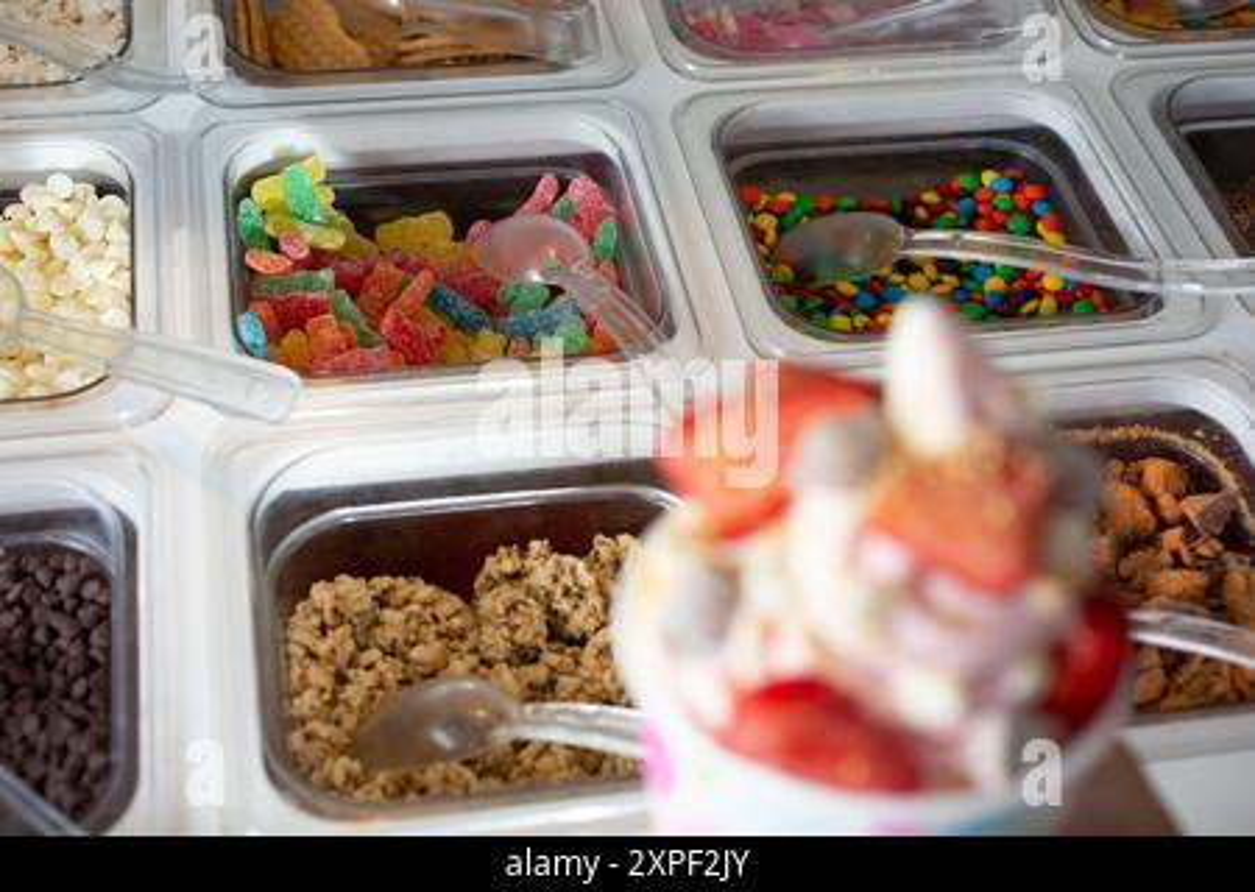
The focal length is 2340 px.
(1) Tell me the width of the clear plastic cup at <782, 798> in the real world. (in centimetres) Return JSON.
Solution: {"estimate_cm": 8.5}
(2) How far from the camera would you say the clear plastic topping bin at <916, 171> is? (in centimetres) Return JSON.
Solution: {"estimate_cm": 83.7}
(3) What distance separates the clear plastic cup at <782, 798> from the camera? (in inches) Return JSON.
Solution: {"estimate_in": 17.6}
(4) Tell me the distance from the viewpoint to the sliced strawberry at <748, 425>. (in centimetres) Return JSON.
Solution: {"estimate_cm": 47.0}
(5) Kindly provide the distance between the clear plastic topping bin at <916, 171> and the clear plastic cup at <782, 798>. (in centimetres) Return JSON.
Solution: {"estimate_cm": 43.1}
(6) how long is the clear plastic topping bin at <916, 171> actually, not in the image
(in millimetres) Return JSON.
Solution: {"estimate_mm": 164}
